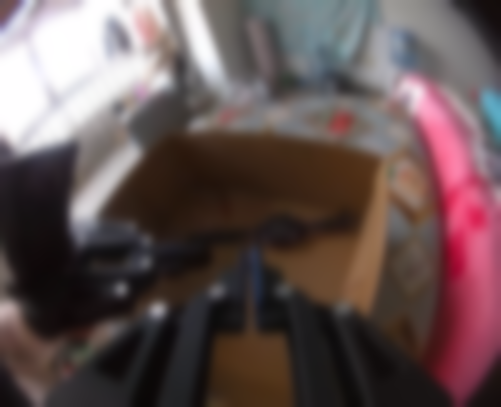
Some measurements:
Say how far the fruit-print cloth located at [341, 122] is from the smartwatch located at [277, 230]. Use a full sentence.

Measured in 3D, the distance from the fruit-print cloth located at [341, 122] to the smartwatch located at [277, 230] is 305 millimeters.

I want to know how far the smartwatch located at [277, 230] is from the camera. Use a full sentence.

Along the camera's viewing axis, the smartwatch located at [277, 230] is 237 millimeters out.

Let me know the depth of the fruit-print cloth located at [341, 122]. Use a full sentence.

The range from the camera to the fruit-print cloth located at [341, 122] is 364 millimeters.

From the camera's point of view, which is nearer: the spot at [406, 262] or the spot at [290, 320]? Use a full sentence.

In this photo, of the spot at [406, 262] and the spot at [290, 320], the one closer to the camera is the spot at [290, 320].

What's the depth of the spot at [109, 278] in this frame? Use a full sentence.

From where the picture was taken, the spot at [109, 278] is about 91 millimeters away.

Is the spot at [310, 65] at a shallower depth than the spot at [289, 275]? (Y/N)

N.

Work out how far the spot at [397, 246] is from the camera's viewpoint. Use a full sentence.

The depth of the spot at [397, 246] is 188 millimeters.

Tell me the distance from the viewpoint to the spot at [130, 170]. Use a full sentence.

The estimated depth of the spot at [130, 170] from the camera is 233 millimeters.

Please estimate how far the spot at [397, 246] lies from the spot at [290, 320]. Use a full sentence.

The distance separating the spot at [397, 246] and the spot at [290, 320] is roughly 213 millimeters.

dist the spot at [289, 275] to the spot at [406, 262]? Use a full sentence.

The actual distance between the spot at [289, 275] and the spot at [406, 262] is close to 154 millimeters.

